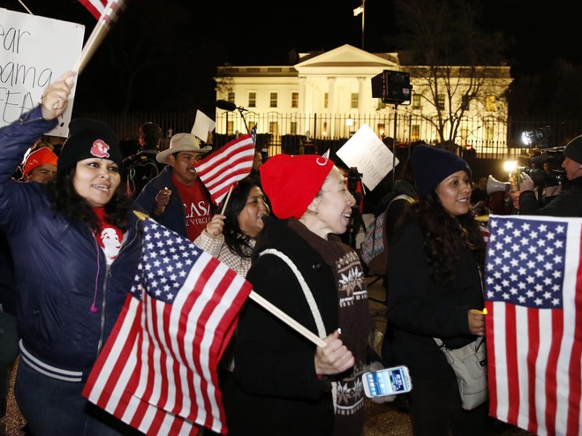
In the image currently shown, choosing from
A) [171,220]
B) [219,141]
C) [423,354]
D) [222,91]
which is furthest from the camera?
[222,91]

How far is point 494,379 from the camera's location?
2940 mm

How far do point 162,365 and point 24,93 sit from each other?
89.0 inches

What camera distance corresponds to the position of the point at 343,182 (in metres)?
3.23

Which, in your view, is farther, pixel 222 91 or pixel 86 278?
pixel 222 91

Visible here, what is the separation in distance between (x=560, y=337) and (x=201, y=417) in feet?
4.98

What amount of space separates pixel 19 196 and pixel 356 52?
79080mm

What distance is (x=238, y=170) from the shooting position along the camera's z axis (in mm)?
5750

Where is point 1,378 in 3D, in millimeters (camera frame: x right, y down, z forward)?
(-2258, 1250, 5063)

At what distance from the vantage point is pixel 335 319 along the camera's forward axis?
2961mm

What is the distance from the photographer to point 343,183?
323 centimetres

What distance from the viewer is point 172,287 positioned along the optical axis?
2.74m

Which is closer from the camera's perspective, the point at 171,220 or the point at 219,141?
the point at 171,220

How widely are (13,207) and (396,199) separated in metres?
3.82

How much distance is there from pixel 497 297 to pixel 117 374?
1.68 m

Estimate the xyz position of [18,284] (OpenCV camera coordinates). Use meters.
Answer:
(-1.25, 0.31, 2.99)

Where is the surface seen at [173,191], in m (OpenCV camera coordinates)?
(-1.07, -0.24, 5.97)

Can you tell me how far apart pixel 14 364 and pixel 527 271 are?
5.69 metres

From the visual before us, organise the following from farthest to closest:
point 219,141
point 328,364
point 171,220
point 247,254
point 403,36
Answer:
point 403,36
point 219,141
point 171,220
point 247,254
point 328,364

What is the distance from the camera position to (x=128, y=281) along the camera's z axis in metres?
3.09

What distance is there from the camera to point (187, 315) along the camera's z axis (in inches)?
107

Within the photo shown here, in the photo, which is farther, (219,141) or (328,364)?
(219,141)

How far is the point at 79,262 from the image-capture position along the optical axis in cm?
296
